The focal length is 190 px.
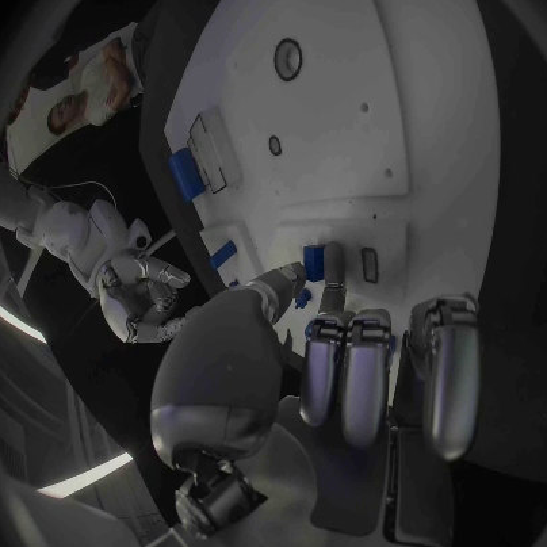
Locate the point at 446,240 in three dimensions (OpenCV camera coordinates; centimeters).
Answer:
(9.9, -1.8, 7.7)

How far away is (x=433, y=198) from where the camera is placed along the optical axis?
7.4 centimetres

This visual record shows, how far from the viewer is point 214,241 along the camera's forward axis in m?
0.296

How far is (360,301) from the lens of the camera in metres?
0.151

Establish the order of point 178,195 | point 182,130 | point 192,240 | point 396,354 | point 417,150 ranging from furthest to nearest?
point 192,240, point 178,195, point 182,130, point 396,354, point 417,150

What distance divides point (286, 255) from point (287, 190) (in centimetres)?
5.9

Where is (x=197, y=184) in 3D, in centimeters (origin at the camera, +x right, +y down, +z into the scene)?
(-10.9, -10.1, 24.1)

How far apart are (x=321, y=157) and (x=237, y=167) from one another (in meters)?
0.105

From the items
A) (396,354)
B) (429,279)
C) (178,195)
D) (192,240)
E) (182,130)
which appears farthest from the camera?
(192,240)

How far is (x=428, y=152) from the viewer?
66mm

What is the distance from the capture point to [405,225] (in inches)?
3.54

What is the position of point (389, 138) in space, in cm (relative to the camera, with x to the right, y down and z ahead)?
(5.6, -5.7, 7.3)

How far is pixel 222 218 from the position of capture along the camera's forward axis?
0.870 ft

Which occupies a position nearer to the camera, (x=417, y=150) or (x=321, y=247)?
(x=417, y=150)

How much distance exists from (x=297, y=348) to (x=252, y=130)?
0.266 meters

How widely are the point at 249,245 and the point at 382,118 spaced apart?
0.188 metres

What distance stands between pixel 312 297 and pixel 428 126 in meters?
0.169

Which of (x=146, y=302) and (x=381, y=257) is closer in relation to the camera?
(x=381, y=257)

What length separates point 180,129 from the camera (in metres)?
0.228

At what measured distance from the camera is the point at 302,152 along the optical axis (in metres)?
0.116

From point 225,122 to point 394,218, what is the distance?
16.9 centimetres

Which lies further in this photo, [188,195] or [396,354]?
[188,195]

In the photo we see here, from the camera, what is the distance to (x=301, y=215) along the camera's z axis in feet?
0.513
